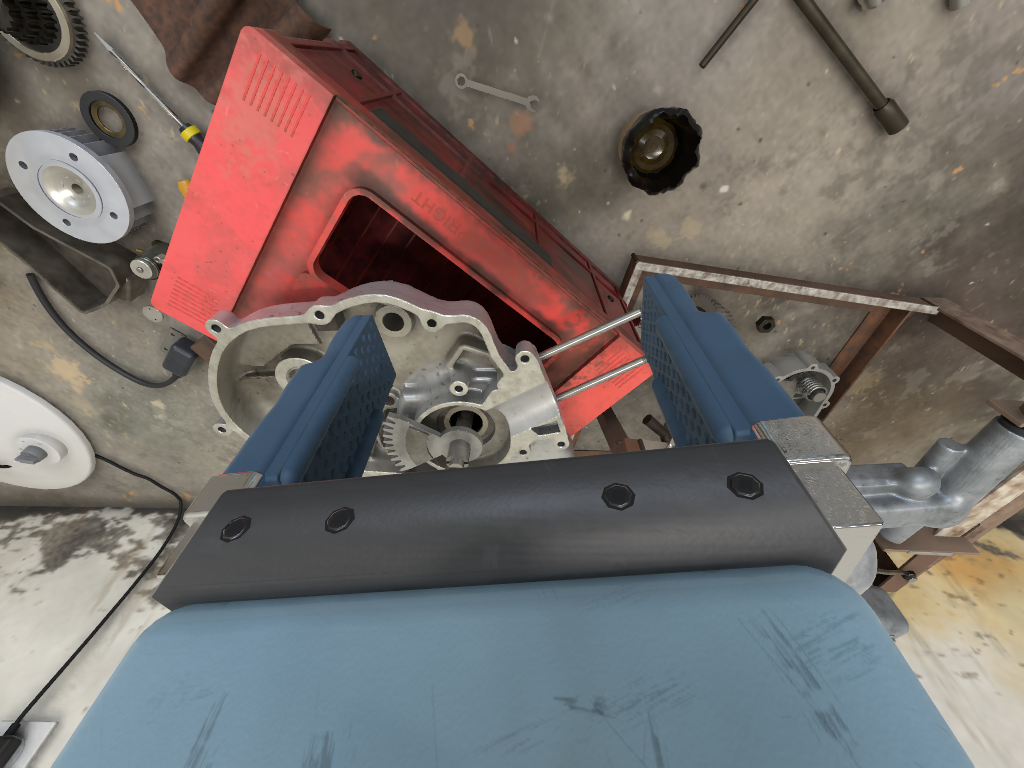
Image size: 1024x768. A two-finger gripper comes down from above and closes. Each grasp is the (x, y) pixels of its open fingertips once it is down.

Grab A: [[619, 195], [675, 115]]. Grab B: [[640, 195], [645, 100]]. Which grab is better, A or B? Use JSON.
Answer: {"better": "B", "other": "finger_hits_object"}

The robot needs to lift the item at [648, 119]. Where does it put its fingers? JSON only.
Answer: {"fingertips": [[622, 181], [671, 99]]}

